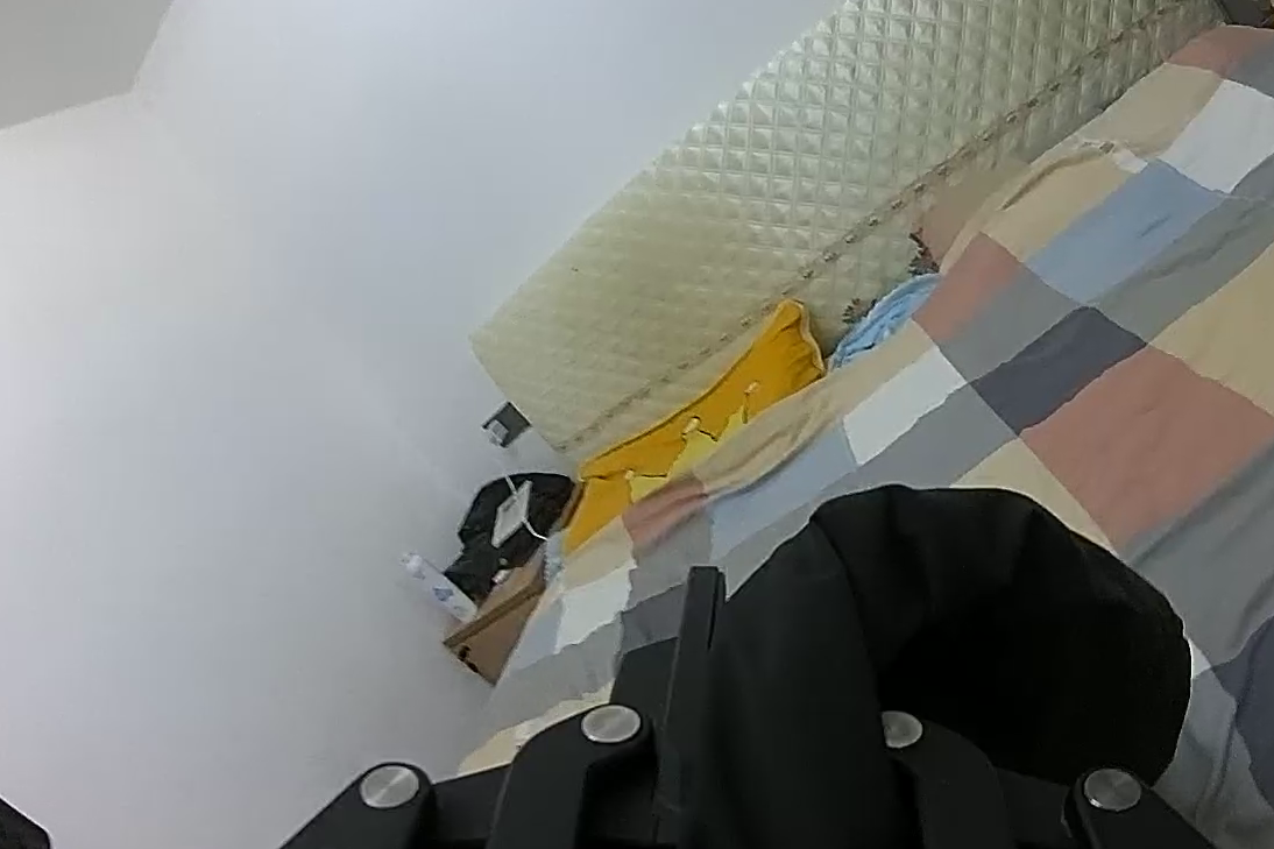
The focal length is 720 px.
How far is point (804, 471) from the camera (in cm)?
103.9
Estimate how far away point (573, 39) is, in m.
1.338
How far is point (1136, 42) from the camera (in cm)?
106.3
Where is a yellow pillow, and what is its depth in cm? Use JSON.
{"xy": [783, 362], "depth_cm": 129.0}
